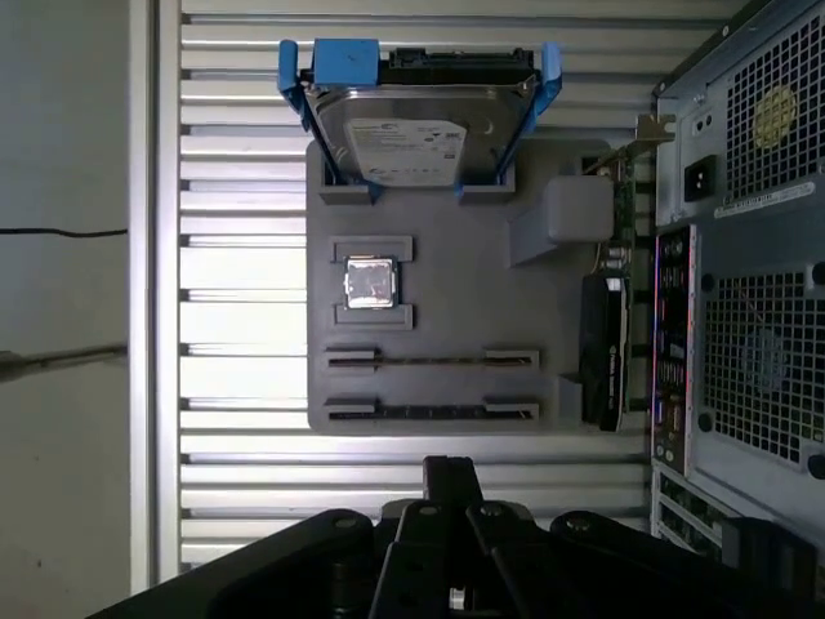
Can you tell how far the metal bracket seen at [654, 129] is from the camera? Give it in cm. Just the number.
23.9

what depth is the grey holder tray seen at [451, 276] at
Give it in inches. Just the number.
14.1

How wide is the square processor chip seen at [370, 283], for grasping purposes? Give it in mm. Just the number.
35

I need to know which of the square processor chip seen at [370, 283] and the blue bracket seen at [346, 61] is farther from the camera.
square processor chip

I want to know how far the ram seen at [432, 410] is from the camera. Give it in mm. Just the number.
356

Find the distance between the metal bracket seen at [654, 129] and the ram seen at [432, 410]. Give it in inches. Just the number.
8.6

